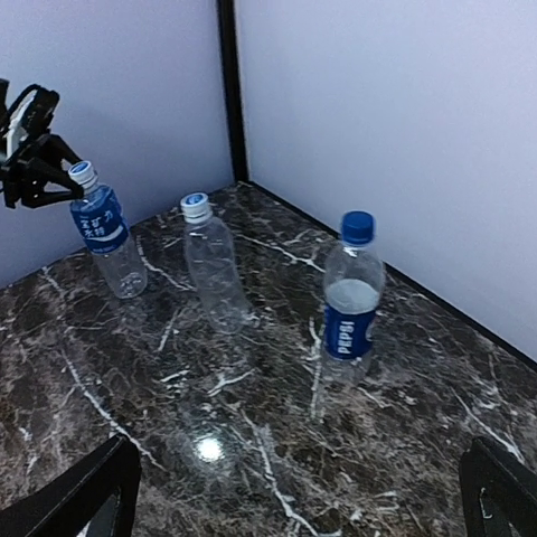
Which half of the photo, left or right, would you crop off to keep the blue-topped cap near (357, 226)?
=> left
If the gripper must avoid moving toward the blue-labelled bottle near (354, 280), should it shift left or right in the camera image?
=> left
